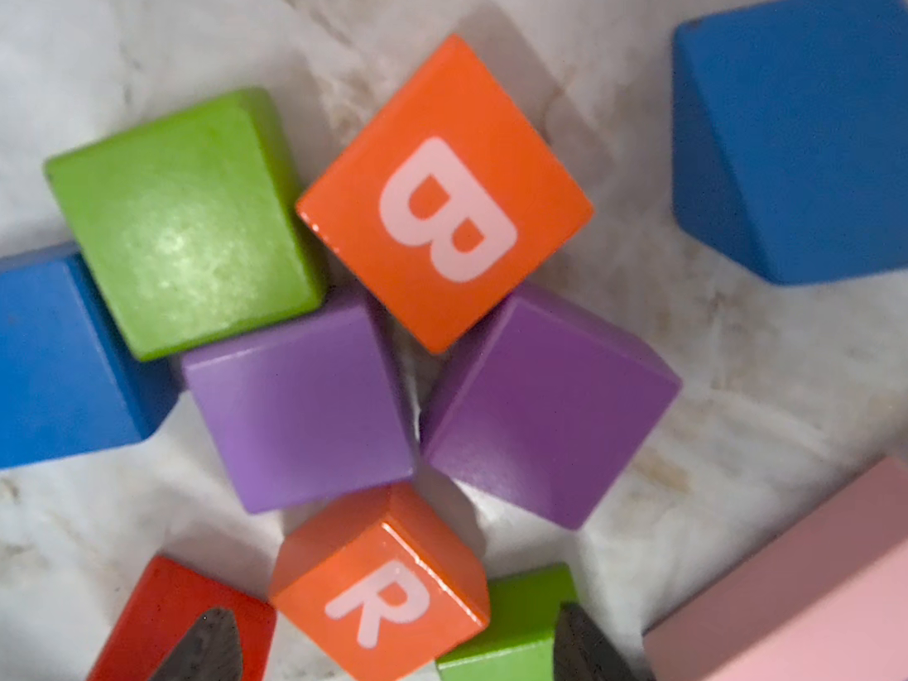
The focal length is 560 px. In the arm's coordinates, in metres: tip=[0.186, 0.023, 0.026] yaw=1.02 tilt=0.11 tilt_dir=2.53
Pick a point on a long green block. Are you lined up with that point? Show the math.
Long green block: at (176, 198)
Going straight down, the gripper lands at: (396, 617)
Gap right in the image: about -0.029 m
Gap up in the image: about 0.069 m
Image right, in the arm's axes = (cos(yaw), sin(yaw)) = (cos(1.02), sin(1.02)) = (0.523, 0.852)
Image up, in the arm's axes = (-sin(yaw), cos(yaw)) = (-0.852, 0.523)
Move = gap right * image right + gap up * image up = -0.029 * (0.523, 0.852) + 0.069 * (-0.852, 0.523) = (-0.074, 0.011) m
Goal = tip + move = (0.186, 0.023) + (-0.074, 0.011) = (0.112, 0.034) m
Length of the move = sqrt((-0.074)^2 + 0.011^2) = 0.075 m
Lined up (within 0.02 m)? 0.075 >= 0.02, so no
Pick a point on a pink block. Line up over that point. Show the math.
Pink block: at (882, 583)
Going straight down, the gripper lands at: (396, 617)
Gap right in the image: about 0.083 m
Gap up in the image: about 0.009 m
Image right, in the arm's axes = (cos(yaw), sin(yaw)) = (cos(1.02), sin(1.02)) = (0.523, 0.852)
Image up, in the arm's axes = (-sin(yaw), cos(yaw)) = (-0.852, 0.523)
Move = gap right * image right + gap up * image up = 0.083 * (0.523, 0.852) + 0.009 * (-0.852, 0.523) = (0.036, 0.075) m
Goal = tip + move = (0.186, 0.023) + (0.036, 0.075) = (0.222, 0.098) m
Length of the move = sqrt(0.036^2 + 0.075^2) = 0.083 m
Already lined up (within 0.02 m)? 0.083 >= 0.02, so no
